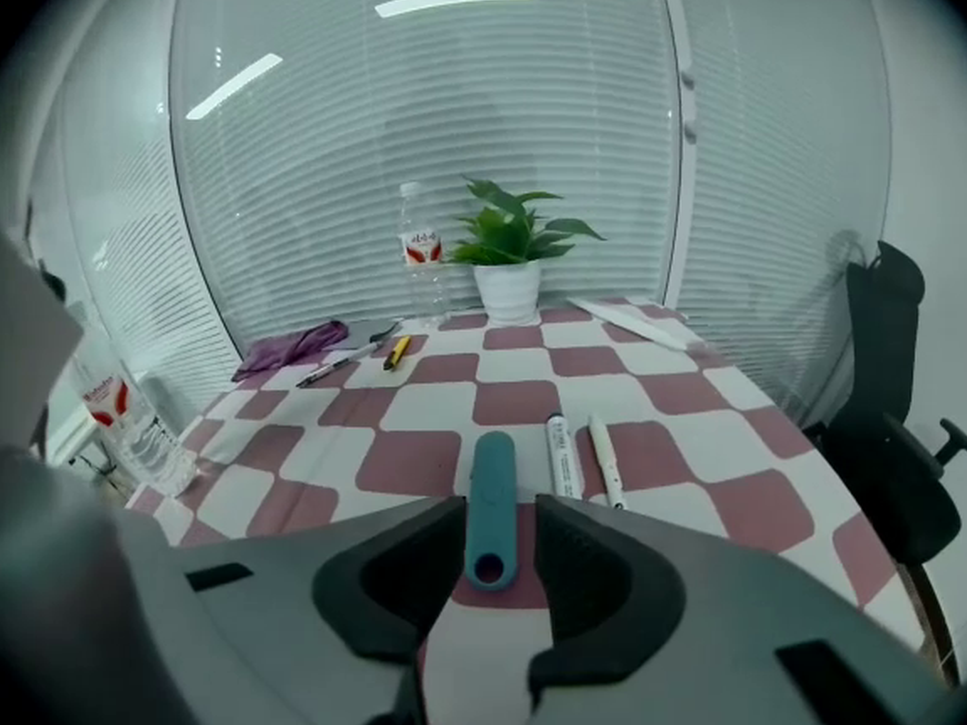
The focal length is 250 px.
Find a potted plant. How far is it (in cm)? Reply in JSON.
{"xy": [508, 251], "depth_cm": 33.2}
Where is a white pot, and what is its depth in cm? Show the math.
Pixel: (508, 286)
Edge pixels: (481, 296), (537, 291)
Span in the image = sqrt((537 - 481)**2 + (296 - 291)**2) = 56 px
Real span ~ 8.4 cm
Distance from the camera = focal length * real span / span in the image = 250 * 8.4 / 56 = 37.5 cm
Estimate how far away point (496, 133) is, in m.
0.34
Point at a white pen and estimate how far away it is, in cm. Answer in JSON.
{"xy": [601, 439], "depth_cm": 18.6}
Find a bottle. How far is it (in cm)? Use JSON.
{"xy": [422, 248], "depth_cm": 35.0}
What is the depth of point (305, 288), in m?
0.47
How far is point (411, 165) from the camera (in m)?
0.36
